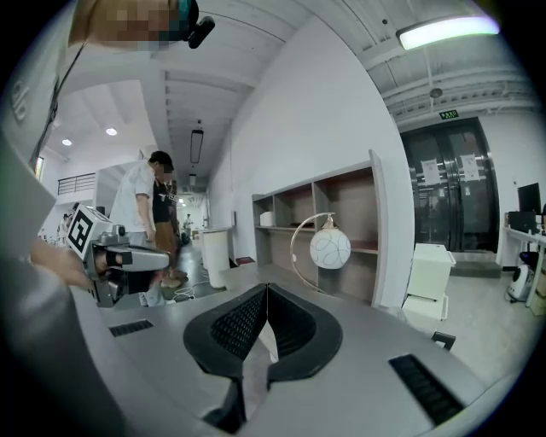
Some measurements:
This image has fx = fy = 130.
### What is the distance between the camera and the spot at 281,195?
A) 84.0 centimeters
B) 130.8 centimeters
A

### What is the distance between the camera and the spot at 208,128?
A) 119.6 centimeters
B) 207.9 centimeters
B

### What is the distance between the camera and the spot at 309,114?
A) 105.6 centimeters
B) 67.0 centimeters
B

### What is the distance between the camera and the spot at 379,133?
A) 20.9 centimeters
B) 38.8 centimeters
B

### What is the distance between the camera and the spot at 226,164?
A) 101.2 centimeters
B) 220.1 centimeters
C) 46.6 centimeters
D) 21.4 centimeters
B

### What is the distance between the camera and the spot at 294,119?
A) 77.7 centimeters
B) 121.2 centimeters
A

